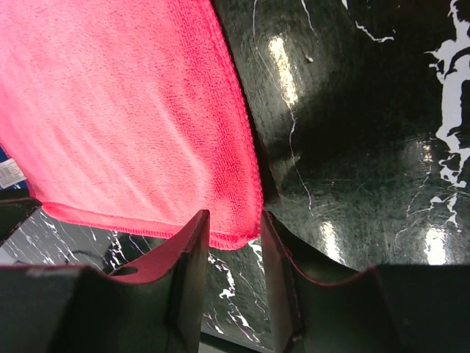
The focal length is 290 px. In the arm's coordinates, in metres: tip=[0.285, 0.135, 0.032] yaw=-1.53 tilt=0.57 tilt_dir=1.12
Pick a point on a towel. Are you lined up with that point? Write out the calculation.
Towel: at (126, 132)
Spot straight below the gripper: (249, 199)
Error right in the image: about -0.086 m
Error up in the image: about 0.023 m
Image right, in the arm's axes = (cos(yaw), sin(yaw)) = (cos(-1.53), sin(-1.53)) = (0.041, -0.999)
Image up, in the arm's axes = (-sin(yaw), cos(yaw)) = (0.999, 0.041)
Move = error right * image right + error up * image up = -0.086 * (0.041, -0.999) + 0.023 * (0.999, 0.041) = (0.019, 0.087) m
New position = tip + move = (0.285, 0.135) + (0.019, 0.087) = (0.304, 0.222) m
Distance to move = sqrt(0.019^2 + 0.087^2) = 0.089 m
Lined up (within 0.02 m)? 0.089 >= 0.02, so no
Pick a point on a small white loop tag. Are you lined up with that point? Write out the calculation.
Small white loop tag: at (12, 176)
Spot straight below the gripper: (249, 199)
Error right in the image: about -0.272 m
Error up in the image: about -0.064 m (measured in the arm's xy plane; from this camera angle, the point appears above the landing spot)
Image right, in the arm's axes = (cos(yaw), sin(yaw)) = (cos(-1.53), sin(-1.53)) = (0.041, -0.999)
Image up, in the arm's axes = (-sin(yaw), cos(yaw)) = (0.999, 0.041)
Move = error right * image right + error up * image up = -0.272 * (0.041, -0.999) + (-0.064) * (0.999, 0.041) = (-0.075, 0.269) m
New position = tip + move = (0.285, 0.135) + (-0.075, 0.269) = (0.210, 0.404) m
Distance to move = sqrt((-0.075)^2 + 0.269^2) = 0.279 m
Lined up (within 0.02 m)? 0.279 >= 0.02, so no
